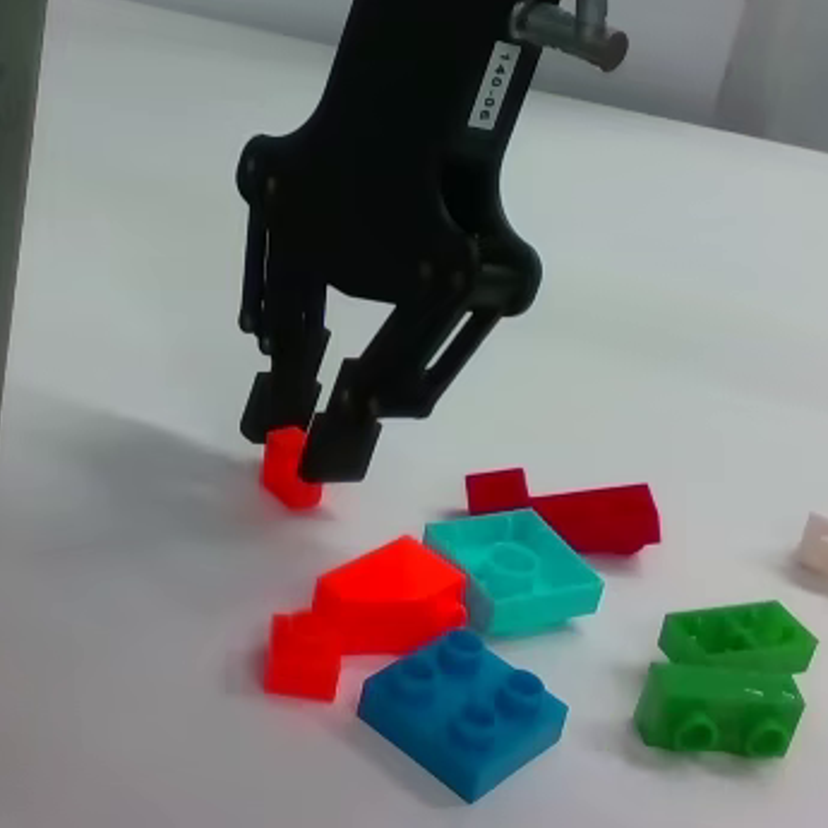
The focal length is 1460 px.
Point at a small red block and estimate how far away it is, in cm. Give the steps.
Location: (289, 464)
Opposite edges: (275, 429), (298, 513)
Size in the image = √((298 - 275)² + (513 - 429)²) = 87 px
Physical size ≈ 2.2 cm
Depth = focal length × physical size / size in the image = 1460 × 2.2 / 87 = 36.9 cm
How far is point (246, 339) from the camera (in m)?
0.465
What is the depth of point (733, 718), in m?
0.309
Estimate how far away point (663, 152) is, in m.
0.702
